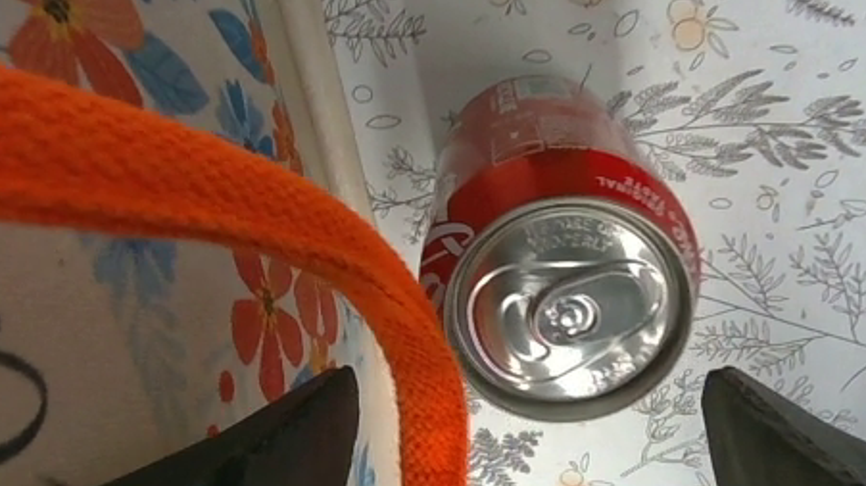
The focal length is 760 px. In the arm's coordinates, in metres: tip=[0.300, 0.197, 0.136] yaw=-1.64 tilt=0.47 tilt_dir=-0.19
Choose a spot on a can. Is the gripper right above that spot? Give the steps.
Can: pixel (559, 254)
Spot straight below the gripper: (527, 351)
Offset right in the image: about 0.007 m
Offset up in the image: about 0.022 m
Image right, in the arm's axes = (cos(yaw), sin(yaw)) = (cos(-1.64), sin(-1.64)) = (-0.069, -0.998)
Image up, in the arm's axes = (-sin(yaw), cos(yaw)) = (0.998, -0.069)
Move = offset right * image right + offset up * image up = 0.007 * (-0.069, -0.998) + 0.022 * (0.998, -0.069) = (0.021, -0.009) m
Target = tip + move = (0.300, 0.197) + (0.021, -0.009) = (0.321, 0.188) m
Distance to move = sqrt(0.021^2 + (-0.009)^2) = 0.023 m
Lined up (within 0.02 m)? 0.023 >= 0.02, so no
